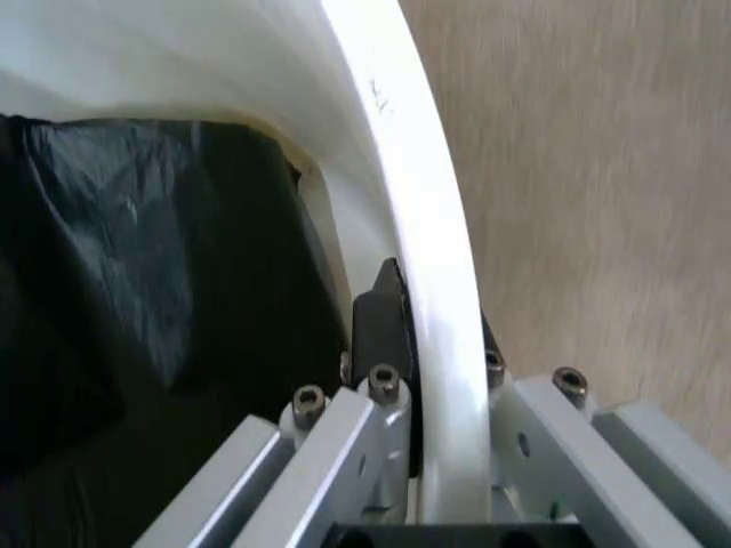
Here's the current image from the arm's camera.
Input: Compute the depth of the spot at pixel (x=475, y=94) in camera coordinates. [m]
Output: 0.375m.
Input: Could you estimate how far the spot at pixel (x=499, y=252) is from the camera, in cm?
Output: 37.7cm.
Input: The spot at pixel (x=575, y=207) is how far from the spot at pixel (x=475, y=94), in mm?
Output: 128mm.
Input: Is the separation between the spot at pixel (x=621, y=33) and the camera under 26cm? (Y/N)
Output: N.
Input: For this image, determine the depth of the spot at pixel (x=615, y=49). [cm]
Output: 34.6cm.
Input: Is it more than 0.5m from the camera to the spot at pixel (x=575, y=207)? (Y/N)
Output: N.
